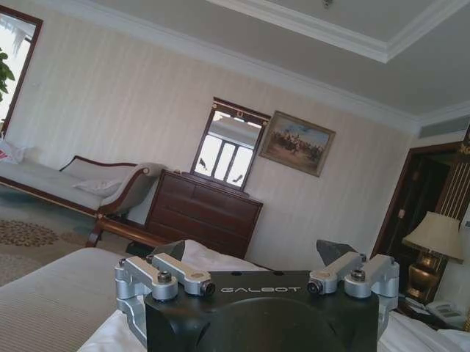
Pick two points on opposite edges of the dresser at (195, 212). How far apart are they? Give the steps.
Real size ≈ 112.9 cm
Edges: (153, 198), (252, 232)
Size in pixels = √((252 − 153)² + (232 − 198)²) = 105 px
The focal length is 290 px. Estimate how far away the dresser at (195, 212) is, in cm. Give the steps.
Depth = focal length × real size / size in pixels = 290 × 112.9 / 105 = 311.8 cm
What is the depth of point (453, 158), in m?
3.048
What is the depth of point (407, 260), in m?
3.313
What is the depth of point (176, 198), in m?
3.130
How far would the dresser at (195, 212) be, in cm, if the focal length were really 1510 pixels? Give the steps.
Depth = focal length × real size / size in pixels = 1510 × 112.9 / 105 = 1623.6 cm
